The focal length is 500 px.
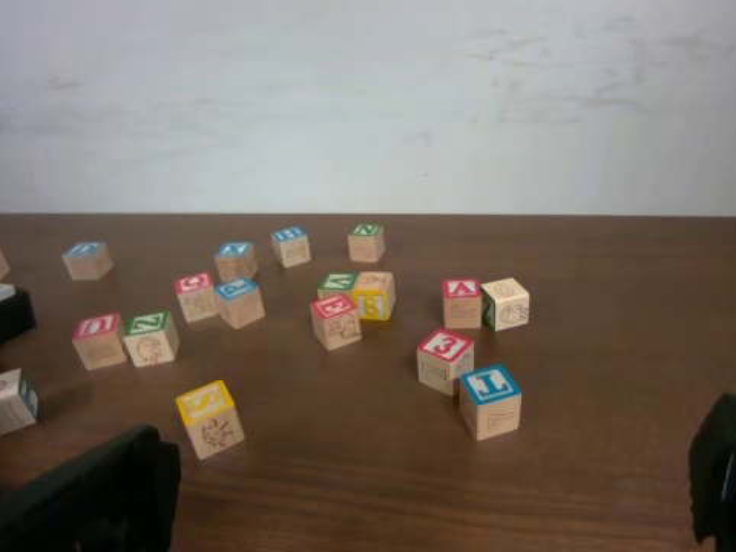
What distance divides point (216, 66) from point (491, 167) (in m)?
0.34

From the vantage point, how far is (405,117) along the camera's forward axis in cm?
57.2

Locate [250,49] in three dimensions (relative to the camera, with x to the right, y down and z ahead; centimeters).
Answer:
(-13.1, -25.5, 57.2)

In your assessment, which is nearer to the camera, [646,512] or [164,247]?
[646,512]

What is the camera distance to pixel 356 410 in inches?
13.50

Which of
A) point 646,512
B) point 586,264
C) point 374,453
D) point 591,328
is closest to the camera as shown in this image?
point 646,512

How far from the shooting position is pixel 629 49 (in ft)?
1.59

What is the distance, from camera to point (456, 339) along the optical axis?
1.141 feet

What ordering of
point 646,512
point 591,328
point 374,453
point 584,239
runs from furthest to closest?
1. point 584,239
2. point 591,328
3. point 374,453
4. point 646,512

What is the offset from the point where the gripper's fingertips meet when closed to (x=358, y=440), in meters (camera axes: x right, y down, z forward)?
(-0.014, 0.071, 0.225)

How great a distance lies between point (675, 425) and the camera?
0.30 m

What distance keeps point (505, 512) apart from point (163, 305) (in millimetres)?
367

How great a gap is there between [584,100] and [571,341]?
0.29 meters

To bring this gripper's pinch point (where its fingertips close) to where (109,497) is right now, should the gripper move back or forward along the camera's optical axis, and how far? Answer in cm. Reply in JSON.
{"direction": "back", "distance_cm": 1.9}

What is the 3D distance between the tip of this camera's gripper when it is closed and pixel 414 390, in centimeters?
26.5

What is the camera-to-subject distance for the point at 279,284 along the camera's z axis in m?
0.51

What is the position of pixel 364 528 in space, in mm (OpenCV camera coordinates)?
(-1, 135, 266)

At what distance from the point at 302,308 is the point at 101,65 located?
0.41 meters

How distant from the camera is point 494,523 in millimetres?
258

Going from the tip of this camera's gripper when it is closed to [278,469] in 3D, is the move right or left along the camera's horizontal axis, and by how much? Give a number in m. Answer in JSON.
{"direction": "left", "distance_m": 0.062}

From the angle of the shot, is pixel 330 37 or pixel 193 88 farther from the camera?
pixel 193 88

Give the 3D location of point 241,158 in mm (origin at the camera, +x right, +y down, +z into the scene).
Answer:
(-157, -148, 642)

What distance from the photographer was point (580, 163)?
55.4cm

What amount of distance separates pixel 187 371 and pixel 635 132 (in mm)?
509

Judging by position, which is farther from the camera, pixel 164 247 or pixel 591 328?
pixel 164 247

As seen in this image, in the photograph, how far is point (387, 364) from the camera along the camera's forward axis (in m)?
0.38

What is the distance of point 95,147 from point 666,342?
2.295 feet
